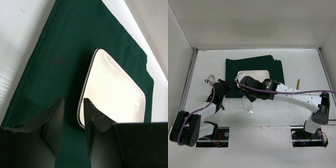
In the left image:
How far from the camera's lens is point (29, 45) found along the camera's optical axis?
0.19 m

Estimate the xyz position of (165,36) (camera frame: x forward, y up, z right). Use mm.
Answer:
(559, 193, 330)

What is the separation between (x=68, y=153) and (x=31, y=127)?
17.0 centimetres

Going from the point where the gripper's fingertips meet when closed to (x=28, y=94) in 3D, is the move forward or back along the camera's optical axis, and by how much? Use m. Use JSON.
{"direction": "forward", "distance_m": 0.024}

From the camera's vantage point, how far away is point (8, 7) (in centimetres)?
17.6

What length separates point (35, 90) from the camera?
18.3cm

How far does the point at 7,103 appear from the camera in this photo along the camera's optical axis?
0.545 feet

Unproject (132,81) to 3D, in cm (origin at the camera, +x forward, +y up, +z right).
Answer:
(35.9, 0.7, 12.5)

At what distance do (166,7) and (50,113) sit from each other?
1.762ft

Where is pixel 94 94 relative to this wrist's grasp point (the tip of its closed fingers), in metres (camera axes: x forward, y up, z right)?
(0.116, -0.002, 0.028)

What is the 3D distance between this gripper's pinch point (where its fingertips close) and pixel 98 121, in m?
0.07

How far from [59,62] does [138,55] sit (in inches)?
13.29

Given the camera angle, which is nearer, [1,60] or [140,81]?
[1,60]

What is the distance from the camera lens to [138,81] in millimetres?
445

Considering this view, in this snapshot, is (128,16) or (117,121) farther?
(128,16)

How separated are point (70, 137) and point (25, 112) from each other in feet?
0.30

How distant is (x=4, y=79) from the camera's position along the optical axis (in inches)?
6.53

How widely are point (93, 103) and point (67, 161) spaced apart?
110 millimetres

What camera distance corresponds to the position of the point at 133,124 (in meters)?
0.03

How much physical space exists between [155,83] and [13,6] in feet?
1.98

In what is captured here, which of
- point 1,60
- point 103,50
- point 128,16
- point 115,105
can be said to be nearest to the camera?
point 1,60

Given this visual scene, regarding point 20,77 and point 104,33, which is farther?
point 104,33

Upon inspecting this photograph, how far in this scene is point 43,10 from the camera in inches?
8.43

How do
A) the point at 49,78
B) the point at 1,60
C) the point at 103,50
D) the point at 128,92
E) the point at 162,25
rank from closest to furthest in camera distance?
1. the point at 1,60
2. the point at 49,78
3. the point at 103,50
4. the point at 128,92
5. the point at 162,25

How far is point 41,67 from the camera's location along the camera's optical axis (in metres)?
0.19

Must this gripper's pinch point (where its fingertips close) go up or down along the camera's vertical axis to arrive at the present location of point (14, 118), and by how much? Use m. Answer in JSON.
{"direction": "down", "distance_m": 0.022}

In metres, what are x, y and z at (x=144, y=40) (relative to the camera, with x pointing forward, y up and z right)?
(0.549, 0.174, 0.242)
